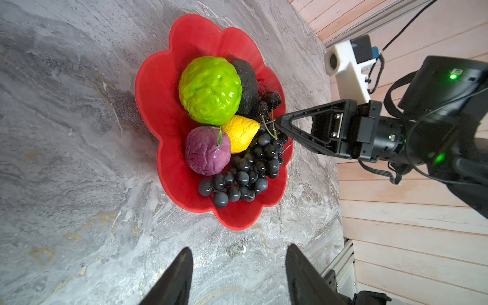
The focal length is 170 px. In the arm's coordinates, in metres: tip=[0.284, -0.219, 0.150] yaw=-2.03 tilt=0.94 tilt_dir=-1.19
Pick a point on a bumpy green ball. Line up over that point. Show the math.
Bumpy green ball: pixel (211, 88)
Going straight down, the gripper lands at: (154, 223)
Offset right in the picture: about 0.022 m
Offset up in the picture: about 0.131 m
Picture right, in the arm's axes = (cos(yaw), sin(yaw)) = (cos(-2.03), sin(-2.03)) = (-0.443, -0.896)
Picture up, in the arm's axes = (-sin(yaw), cos(yaw)) = (0.896, -0.443)
Move = offset right * picture right + offset up * picture up = 0.022 * (-0.443, -0.896) + 0.131 * (0.896, -0.443) = (0.108, -0.078) m
New position = tip + move = (0.284, -0.219) + (0.108, -0.078) = (0.392, -0.297) m
Distance to move = sqrt(0.108^2 + (-0.078)^2) = 0.133 m
Lined up before moving (within 0.02 m)? 0.133 >= 0.02, so no
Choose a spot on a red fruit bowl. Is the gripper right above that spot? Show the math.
Red fruit bowl: pixel (197, 38)
Going straight down, the gripper lands at: (154, 223)
Offset right in the picture: about 0.017 m
Offset up in the picture: about 0.202 m
Picture right, in the arm's axes = (cos(yaw), sin(yaw)) = (cos(-2.03), sin(-2.03)) = (-0.443, -0.896)
Picture up, in the arm's axes = (-sin(yaw), cos(yaw)) = (0.896, -0.443)
Move = offset right * picture right + offset up * picture up = 0.017 * (-0.443, -0.896) + 0.202 * (0.896, -0.443) = (0.173, -0.105) m
New position = tip + move = (0.284, -0.219) + (0.173, -0.105) = (0.457, -0.324) m
Distance to move = sqrt(0.173^2 + (-0.105)^2) = 0.202 m
Lined up (within 0.02 m)? 0.202 >= 0.02, so no
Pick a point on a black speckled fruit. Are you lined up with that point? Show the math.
Black speckled fruit: pixel (249, 100)
Going straight down, the gripper lands at: (154, 223)
Offset right in the picture: about 0.100 m
Offset up in the picture: about 0.153 m
Picture right, in the arm's axes = (cos(yaw), sin(yaw)) = (cos(-2.03), sin(-2.03)) = (-0.443, -0.896)
Picture up, in the arm's axes = (-sin(yaw), cos(yaw)) = (0.896, -0.443)
Move = offset right * picture right + offset up * picture up = 0.100 * (-0.443, -0.896) + 0.153 * (0.896, -0.443) = (0.093, -0.157) m
New position = tip + move = (0.284, -0.219) + (0.093, -0.157) = (0.377, -0.376) m
Distance to move = sqrt(0.093^2 + (-0.157)^2) = 0.182 m
Lined up (within 0.02 m)? 0.182 >= 0.02, so no
